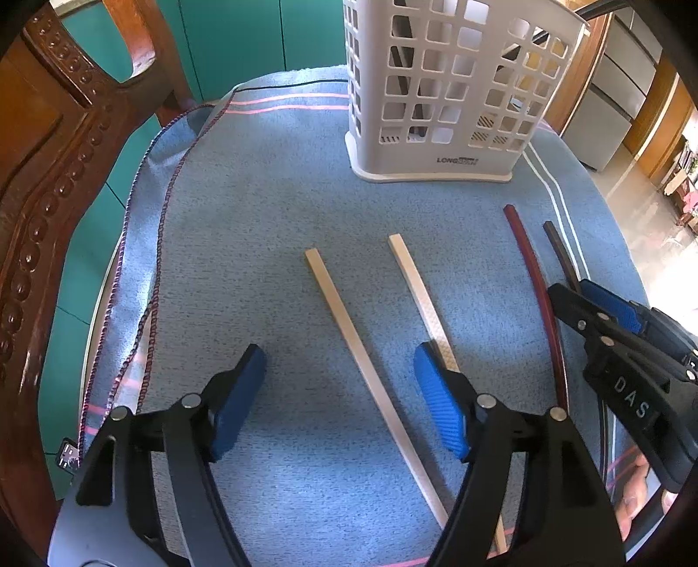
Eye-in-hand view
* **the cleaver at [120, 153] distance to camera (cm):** Not found.
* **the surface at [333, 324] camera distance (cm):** 13
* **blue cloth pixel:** [271, 210]
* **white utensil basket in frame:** Yep.
